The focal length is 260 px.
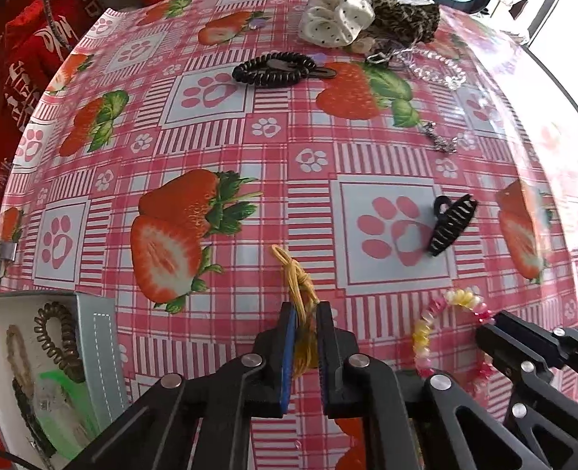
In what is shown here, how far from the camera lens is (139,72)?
0.664 ft

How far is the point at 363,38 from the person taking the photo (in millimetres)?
188

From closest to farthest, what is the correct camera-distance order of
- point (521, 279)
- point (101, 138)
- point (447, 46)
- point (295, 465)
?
1. point (295, 465)
2. point (521, 279)
3. point (101, 138)
4. point (447, 46)

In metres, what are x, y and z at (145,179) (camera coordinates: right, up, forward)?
(-0.100, 0.039, 0.159)

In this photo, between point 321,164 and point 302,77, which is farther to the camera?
point 302,77

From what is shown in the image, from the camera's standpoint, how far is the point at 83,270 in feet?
0.466

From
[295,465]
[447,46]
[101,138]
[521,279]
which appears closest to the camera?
[295,465]

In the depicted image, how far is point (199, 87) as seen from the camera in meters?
0.185

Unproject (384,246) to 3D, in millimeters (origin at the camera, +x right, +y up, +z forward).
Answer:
(54, -6, 141)

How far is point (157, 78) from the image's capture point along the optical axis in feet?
0.638

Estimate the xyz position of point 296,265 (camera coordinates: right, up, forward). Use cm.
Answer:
(0.4, -1.6, 13.6)

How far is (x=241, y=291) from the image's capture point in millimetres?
136

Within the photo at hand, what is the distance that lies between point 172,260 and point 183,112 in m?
0.116

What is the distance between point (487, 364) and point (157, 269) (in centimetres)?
21.4

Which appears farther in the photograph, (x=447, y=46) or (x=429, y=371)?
(x=447, y=46)

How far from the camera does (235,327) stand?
0.427 feet

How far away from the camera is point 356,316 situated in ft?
0.428

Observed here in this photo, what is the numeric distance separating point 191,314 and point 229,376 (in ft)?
0.238

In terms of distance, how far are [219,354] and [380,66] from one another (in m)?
0.254

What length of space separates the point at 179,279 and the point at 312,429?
4.40 inches

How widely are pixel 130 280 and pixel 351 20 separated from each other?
27.6 cm

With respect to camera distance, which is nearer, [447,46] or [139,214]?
[139,214]

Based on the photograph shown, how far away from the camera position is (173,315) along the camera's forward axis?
0.435ft
